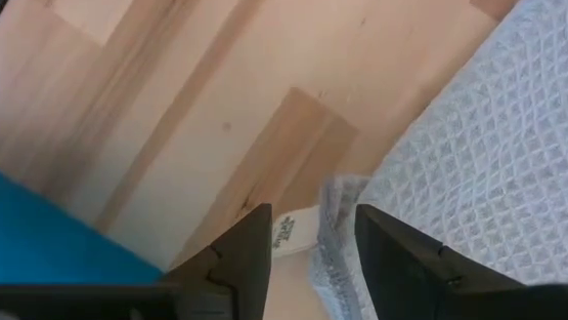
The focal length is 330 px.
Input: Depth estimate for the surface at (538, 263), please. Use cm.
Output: 14.7 cm
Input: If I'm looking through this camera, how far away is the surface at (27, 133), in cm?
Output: 16.2 cm
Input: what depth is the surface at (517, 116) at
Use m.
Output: 0.145 m
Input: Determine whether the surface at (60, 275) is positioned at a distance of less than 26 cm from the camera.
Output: yes
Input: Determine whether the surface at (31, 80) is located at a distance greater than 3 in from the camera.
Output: yes
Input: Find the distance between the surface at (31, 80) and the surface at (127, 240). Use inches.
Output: 3.6 in
